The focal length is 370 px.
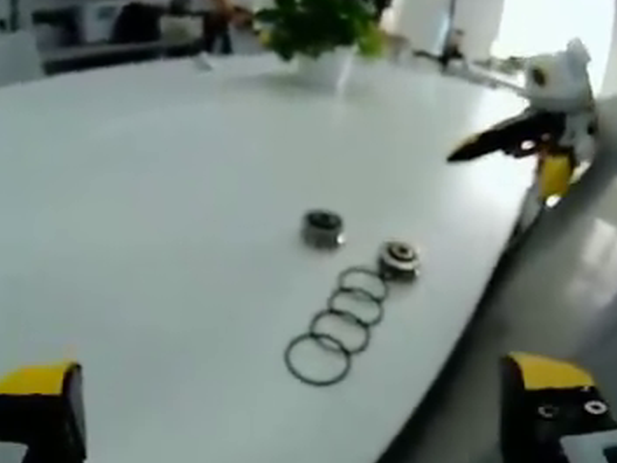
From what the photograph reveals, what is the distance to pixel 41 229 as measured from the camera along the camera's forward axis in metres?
0.297

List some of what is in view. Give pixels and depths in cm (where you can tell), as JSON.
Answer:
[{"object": "plant", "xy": [317, 27], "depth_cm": 82.8}, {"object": "rings", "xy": [338, 329]}]

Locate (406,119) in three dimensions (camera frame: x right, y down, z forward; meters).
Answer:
(0.231, -0.255, 0.817)

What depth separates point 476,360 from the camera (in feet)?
0.843

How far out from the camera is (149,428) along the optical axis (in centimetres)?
17.6

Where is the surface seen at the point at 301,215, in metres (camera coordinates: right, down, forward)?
(-0.007, -0.017, 0.395)

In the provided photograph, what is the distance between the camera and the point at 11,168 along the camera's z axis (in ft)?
1.254

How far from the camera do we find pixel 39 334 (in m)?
0.204

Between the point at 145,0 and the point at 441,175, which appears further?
the point at 145,0

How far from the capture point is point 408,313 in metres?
0.291

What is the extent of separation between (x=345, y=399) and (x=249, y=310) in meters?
0.098

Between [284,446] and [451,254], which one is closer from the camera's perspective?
[284,446]

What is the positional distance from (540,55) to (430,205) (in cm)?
23.2

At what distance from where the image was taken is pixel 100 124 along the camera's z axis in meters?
0.553

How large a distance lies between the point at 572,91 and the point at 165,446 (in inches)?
17.69

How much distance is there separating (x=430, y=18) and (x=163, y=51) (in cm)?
192.1

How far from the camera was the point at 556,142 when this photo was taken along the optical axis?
0.321m

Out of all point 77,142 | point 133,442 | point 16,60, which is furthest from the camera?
point 16,60
